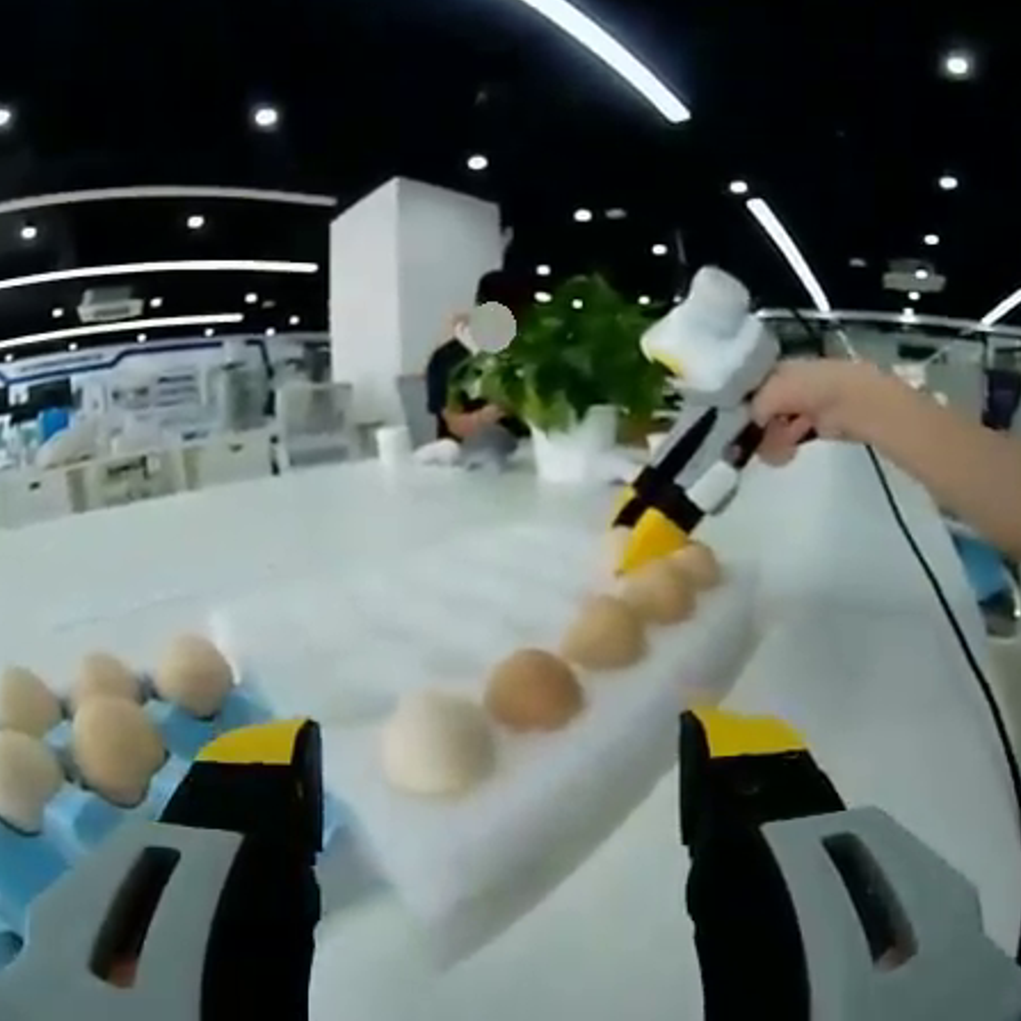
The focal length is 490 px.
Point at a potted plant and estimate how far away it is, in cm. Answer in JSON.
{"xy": [576, 378], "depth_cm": 68.1}
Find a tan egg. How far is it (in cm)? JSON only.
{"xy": [119, 754], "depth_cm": 11.8}
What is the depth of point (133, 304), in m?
4.569
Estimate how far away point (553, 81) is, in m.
2.211
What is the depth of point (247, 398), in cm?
317.1
